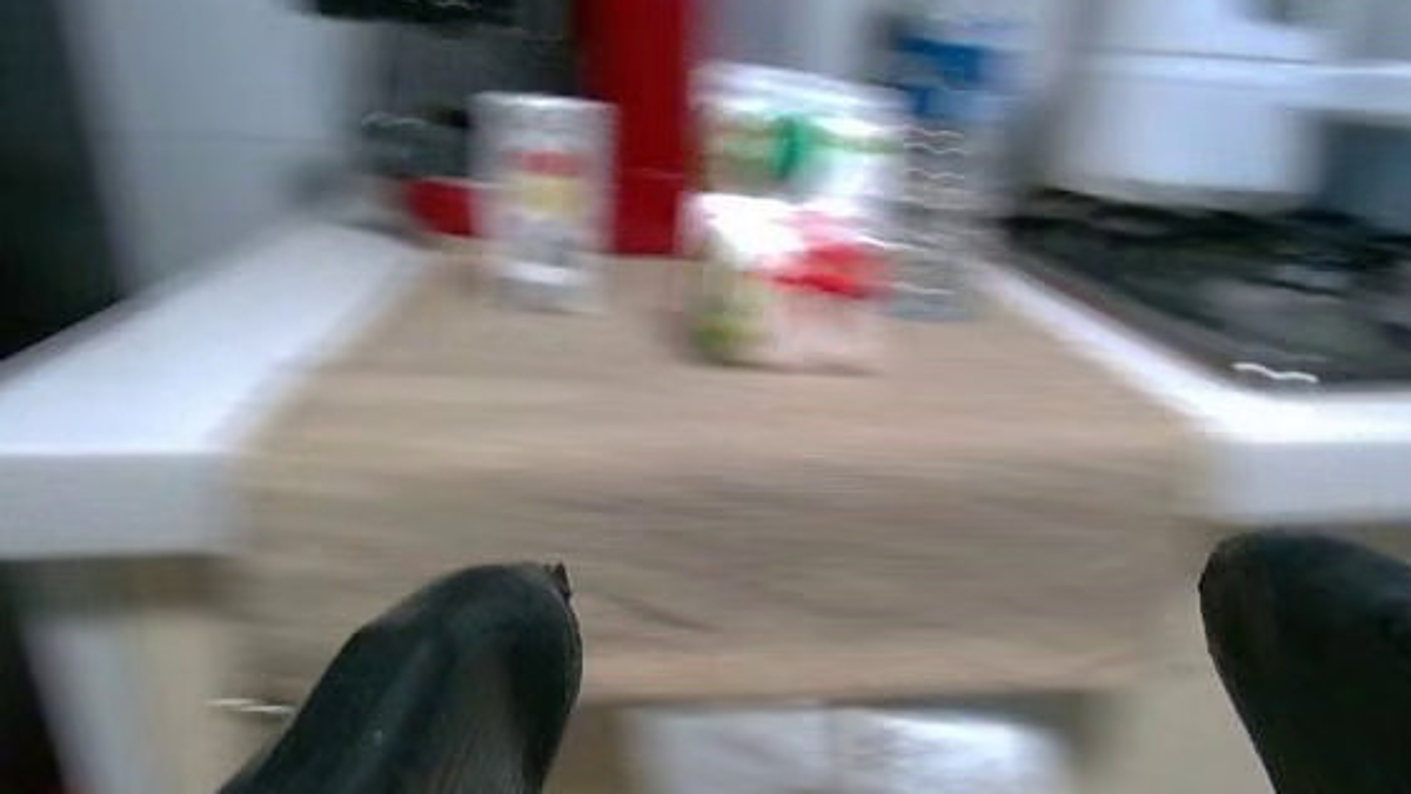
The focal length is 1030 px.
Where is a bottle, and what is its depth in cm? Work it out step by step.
Pixel: (962, 33)
Opposite edges: (899, 87), (1007, 97)
Apparent size = √((1007 - 899)² + (97 - 87)²) = 108 px
Actual size ≈ 5.1 cm
Depth = focal length · actual size / apparent size = 1030 · 5.1 / 108 = 48.6 cm
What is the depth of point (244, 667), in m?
0.318
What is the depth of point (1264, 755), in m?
0.094
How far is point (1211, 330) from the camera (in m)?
0.476
